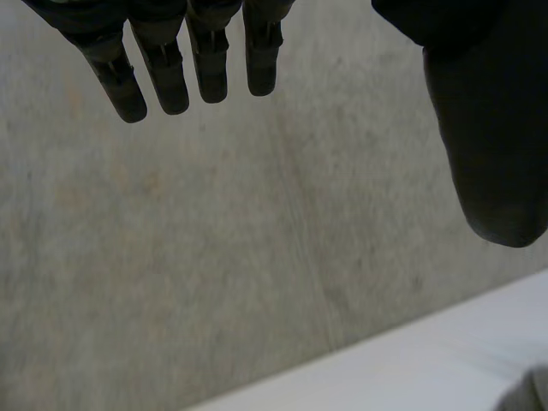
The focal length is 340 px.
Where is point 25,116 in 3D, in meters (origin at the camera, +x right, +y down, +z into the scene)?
(-0.437, -0.160, 0.583)

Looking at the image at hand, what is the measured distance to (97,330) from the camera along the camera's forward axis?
1.863 feet

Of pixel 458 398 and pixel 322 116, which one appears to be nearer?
pixel 458 398

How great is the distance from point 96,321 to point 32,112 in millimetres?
383

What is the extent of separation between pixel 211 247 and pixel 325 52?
1.556 ft

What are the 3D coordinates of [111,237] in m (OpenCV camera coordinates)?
(-0.288, 0.052, 0.590)

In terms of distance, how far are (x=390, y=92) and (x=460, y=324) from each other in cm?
50.4

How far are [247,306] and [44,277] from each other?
351mm

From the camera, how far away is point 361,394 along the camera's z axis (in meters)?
0.519

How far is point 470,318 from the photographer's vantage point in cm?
66.4

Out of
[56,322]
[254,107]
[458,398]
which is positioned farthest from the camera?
[254,107]

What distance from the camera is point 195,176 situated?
0.632 metres

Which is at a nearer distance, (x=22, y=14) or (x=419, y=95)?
(x=22, y=14)

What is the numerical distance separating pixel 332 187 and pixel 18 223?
0.569 meters

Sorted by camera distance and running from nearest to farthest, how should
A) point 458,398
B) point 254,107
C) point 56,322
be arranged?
point 458,398, point 56,322, point 254,107

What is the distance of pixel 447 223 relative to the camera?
732mm

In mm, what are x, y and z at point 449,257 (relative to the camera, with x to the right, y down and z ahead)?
(379, 106, 723)

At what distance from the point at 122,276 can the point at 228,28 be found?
1.706ft

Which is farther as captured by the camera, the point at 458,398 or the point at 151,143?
the point at 151,143

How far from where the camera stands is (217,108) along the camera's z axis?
0.655 meters

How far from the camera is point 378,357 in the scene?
2.018 ft

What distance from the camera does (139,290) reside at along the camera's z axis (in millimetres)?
589

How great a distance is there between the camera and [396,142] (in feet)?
2.391
